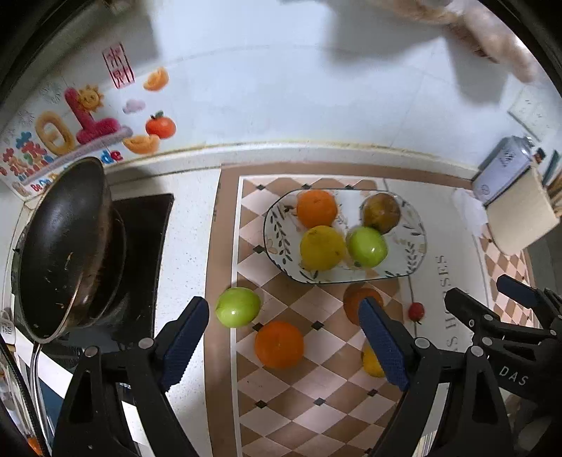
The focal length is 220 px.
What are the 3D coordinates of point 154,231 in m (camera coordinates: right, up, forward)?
(-0.227, 0.013, 0.332)

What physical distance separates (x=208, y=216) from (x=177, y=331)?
0.29 m

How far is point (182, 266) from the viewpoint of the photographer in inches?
12.36

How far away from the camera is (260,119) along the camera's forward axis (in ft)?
1.03

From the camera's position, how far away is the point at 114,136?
11.13 inches

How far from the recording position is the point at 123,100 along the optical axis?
0.22 m

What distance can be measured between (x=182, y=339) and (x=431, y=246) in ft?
1.34

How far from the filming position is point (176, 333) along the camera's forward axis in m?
0.08

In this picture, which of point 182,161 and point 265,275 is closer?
point 265,275

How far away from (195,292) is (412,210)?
38.3 centimetres

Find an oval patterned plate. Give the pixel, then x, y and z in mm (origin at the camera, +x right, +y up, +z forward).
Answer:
(411, 259), at (207, -34, 303)

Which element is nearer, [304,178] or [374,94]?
[374,94]

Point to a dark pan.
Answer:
(60, 246)

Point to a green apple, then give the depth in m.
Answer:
(238,307), 0.249 m

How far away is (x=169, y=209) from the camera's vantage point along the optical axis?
35.2 cm

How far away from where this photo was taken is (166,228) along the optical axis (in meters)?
0.34

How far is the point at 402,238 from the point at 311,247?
17.9 cm

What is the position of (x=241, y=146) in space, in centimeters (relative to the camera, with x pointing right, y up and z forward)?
(-7.5, 16.7, 36.1)

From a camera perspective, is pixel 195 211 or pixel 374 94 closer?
pixel 374 94

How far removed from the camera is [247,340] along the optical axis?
10.74 inches
